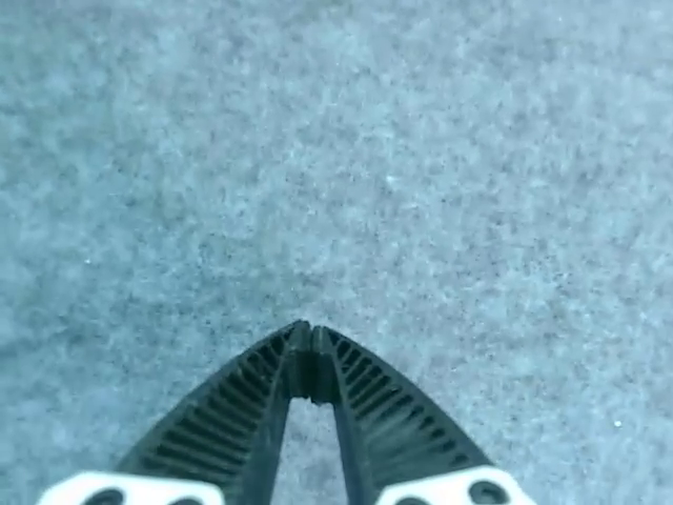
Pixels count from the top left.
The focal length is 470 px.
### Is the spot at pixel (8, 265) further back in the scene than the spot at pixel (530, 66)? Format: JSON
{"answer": false}

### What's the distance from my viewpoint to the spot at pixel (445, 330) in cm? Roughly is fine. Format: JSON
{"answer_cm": 14}

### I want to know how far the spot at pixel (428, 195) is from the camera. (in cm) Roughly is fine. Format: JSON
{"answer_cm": 15}

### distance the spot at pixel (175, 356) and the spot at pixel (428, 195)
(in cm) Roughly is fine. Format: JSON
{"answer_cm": 9}

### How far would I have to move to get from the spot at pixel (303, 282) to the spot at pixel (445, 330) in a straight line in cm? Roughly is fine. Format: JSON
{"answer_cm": 4}

